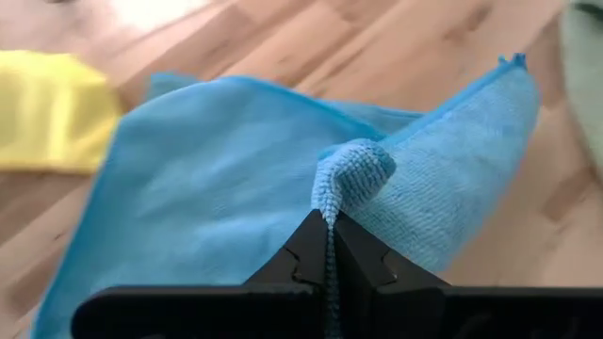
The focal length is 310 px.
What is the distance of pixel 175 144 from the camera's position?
0.602ft

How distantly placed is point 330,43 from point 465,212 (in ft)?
0.483

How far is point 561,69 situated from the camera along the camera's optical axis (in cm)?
20.9

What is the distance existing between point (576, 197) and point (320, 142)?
157 mm

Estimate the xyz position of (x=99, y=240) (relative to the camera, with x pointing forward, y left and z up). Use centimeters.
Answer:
(17.2, 11.6, -3.9)

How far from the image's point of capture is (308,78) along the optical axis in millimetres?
210

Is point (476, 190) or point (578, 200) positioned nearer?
point (476, 190)

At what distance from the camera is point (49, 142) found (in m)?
0.172

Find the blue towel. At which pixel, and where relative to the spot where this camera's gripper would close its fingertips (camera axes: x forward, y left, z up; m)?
(350, 174), offset (-0.003, -0.006, 0.018)

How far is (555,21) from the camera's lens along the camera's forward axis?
0.221 m

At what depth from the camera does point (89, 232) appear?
0.565 ft

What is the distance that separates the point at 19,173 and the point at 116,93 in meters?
0.077

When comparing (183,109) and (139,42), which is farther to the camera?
(139,42)

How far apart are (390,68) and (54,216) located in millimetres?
235

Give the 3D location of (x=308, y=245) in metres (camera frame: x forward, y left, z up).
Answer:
(0.076, -0.001, -0.018)

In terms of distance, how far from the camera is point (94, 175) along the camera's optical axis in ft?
0.621

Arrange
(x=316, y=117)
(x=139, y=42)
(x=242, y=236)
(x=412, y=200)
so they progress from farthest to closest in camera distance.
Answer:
1. (x=139, y=42)
2. (x=316, y=117)
3. (x=242, y=236)
4. (x=412, y=200)

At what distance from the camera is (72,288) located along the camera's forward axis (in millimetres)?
165
